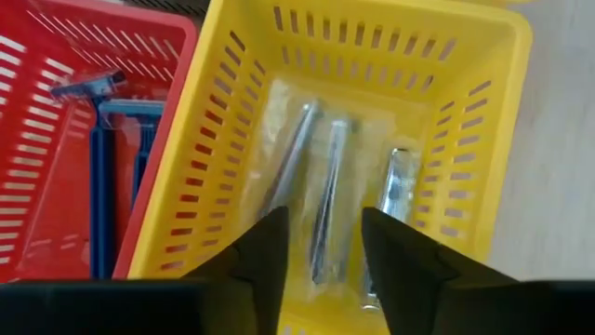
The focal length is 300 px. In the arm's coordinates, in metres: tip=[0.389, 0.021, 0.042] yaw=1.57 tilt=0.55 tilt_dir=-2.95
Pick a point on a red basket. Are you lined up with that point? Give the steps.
Red basket: at (67, 37)
Where the gripper would land: (330, 224)
Gap right in the picture ≈ -0.124 m
Gap up in the picture ≈ 0.090 m
Picture right, in the arm's axes = (cos(yaw), sin(yaw)) = (cos(1.57), sin(1.57)) = (0.001, 1.000)
Picture up, in the arm's axes = (-sin(yaw), cos(yaw)) = (-1.000, 0.001)
Move = gap right * picture right + gap up * picture up = -0.124 * (0.001, 1.000) + 0.090 * (-1.000, 0.001) = (-0.090, -0.124) m
Goal = tip + move = (0.389, 0.021) + (-0.090, -0.124) = (0.299, -0.103) m
Length of the move = sqrt((-0.090)^2 + (-0.124)^2) = 0.153 m
Lined up (within 0.02 m)? 0.153 >= 0.02, so no
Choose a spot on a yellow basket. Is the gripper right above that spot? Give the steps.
Yellow basket: at (429, 52)
Where the gripper would land: (330, 224)
Gap right in the picture ≈ 0.043 m
Gap up in the picture ≈ 0.068 m
Picture right, in the arm's axes = (cos(yaw), sin(yaw)) = (cos(1.57), sin(1.57)) = (0.001, 1.000)
Picture up, in the arm's axes = (-sin(yaw), cos(yaw)) = (-1.000, 0.001)
Move = gap right * picture right + gap up * picture up = 0.043 * (0.001, 1.000) + 0.068 * (-1.000, 0.001) = (-0.068, 0.043) m
Goal = tip + move = (0.389, 0.021) + (-0.068, 0.043) = (0.321, 0.064) m
Length of the move = sqrt((-0.068)^2 + 0.043^2) = 0.080 m
Lined up (within 0.02 m)? 0.080 >= 0.02, so no
